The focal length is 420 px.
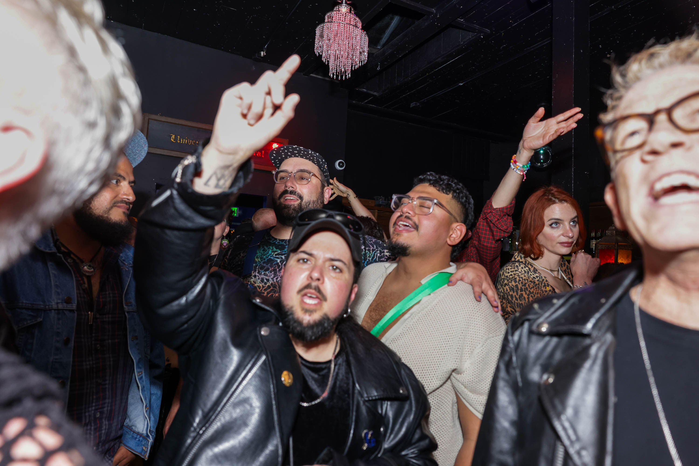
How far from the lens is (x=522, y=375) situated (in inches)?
46.2

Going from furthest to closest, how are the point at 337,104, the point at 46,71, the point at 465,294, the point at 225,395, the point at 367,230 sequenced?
1. the point at 337,104
2. the point at 367,230
3. the point at 465,294
4. the point at 225,395
5. the point at 46,71

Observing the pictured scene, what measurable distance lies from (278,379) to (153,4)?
5152mm

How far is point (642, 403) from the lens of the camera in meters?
1.01

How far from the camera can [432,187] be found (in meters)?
2.81

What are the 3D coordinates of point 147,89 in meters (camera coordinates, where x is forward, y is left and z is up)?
(5.46, 2.65, 1.88)

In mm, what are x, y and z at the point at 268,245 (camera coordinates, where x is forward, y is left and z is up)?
(2922, 566, -87)

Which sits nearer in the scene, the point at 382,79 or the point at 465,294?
the point at 465,294

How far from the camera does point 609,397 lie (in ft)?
3.32

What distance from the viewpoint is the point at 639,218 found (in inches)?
38.4

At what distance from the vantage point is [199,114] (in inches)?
228

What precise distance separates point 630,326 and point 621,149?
1.53 feet

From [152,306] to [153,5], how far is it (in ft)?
16.2

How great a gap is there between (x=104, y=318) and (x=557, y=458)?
2015 millimetres

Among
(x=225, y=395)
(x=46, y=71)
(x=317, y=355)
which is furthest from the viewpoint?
(x=317, y=355)

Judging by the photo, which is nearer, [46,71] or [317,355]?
[46,71]

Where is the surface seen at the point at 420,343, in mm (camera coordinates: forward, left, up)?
(2113, -362, -563)

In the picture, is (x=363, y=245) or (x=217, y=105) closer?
(x=363, y=245)

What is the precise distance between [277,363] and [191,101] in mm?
5210

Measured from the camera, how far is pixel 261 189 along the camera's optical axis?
20.2 feet

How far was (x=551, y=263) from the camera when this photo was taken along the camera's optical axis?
10.1ft

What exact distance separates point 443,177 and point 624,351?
1.88 m

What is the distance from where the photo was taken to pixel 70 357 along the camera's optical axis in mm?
1841
